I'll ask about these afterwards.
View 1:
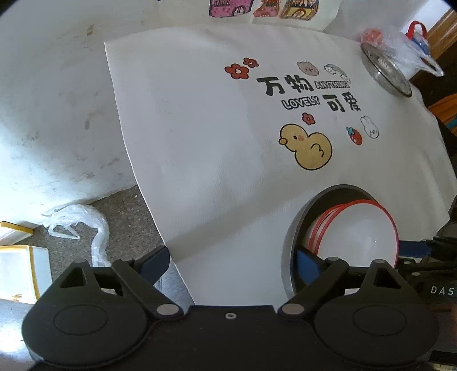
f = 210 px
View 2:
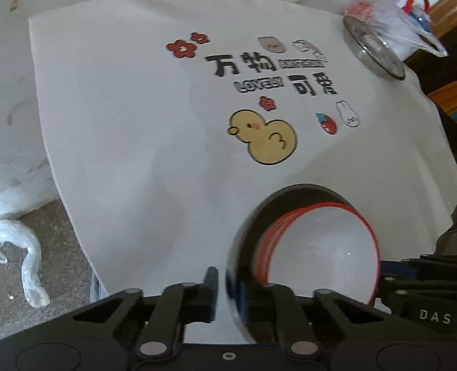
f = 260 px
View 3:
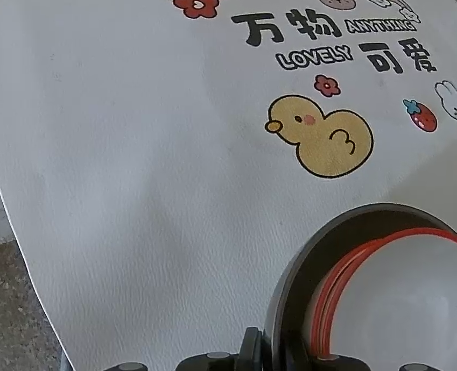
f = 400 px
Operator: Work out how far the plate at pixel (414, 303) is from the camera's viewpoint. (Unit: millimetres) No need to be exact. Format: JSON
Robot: {"answer_mm": 144}
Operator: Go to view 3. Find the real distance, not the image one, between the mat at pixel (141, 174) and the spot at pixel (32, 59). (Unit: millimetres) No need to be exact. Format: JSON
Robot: {"answer_mm": 105}
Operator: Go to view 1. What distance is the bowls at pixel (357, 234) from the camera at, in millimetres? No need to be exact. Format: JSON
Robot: {"answer_mm": 150}
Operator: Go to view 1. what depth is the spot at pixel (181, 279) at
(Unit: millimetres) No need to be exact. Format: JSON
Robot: {"answer_mm": 167}
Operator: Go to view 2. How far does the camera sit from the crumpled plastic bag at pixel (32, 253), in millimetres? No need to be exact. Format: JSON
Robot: {"answer_mm": 580}
